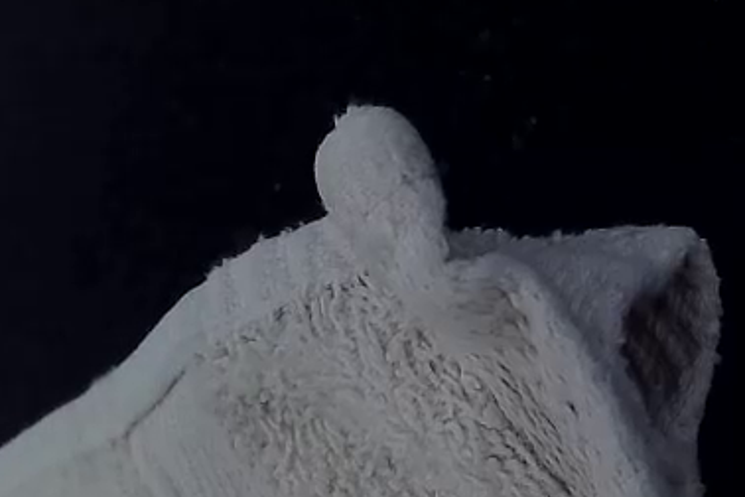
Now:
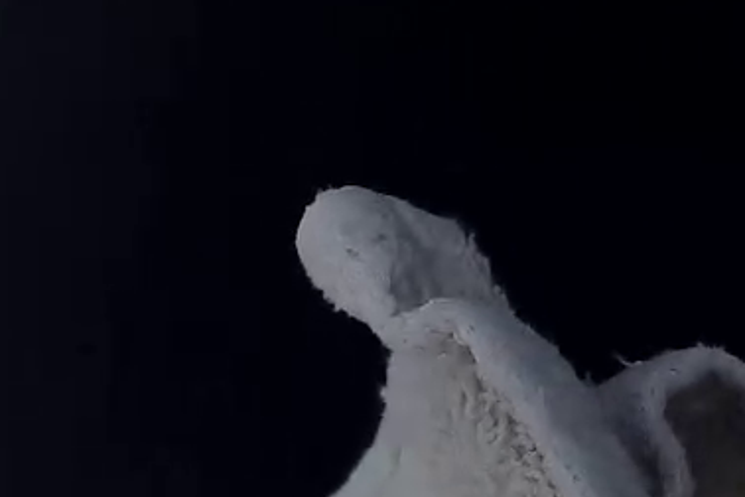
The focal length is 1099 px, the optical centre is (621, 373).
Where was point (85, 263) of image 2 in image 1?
out of view
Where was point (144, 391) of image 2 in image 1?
[3, 278]
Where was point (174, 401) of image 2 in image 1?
[24, 282]
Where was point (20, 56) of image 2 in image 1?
out of view
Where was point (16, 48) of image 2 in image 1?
out of view
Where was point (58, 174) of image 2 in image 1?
out of view
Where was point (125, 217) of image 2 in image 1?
[0, 102]
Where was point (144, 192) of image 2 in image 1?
[17, 71]
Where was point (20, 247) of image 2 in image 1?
out of view
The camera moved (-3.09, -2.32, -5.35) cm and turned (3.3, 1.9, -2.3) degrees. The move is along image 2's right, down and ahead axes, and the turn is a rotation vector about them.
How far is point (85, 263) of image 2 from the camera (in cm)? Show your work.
In image 1: out of view, so can't triangulate
Depth by eye ~ 32.7 cm
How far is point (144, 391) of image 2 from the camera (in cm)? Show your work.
In image 1: (3, 278)
Lens distortion: too large to triangulate
Depth by eye ~ 29.2 cm
